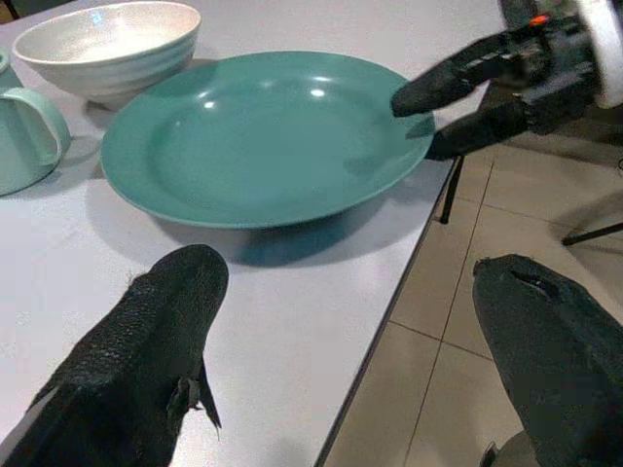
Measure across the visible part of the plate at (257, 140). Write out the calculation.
Actual size ≈ 20.8 cm
Opposite edges: (101, 160), (432, 119)
Size in the image = sqrt((432 - 101)^2 + (160 - 119)^2) = 334 px
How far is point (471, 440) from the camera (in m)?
0.763
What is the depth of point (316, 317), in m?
0.193
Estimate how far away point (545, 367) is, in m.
0.073
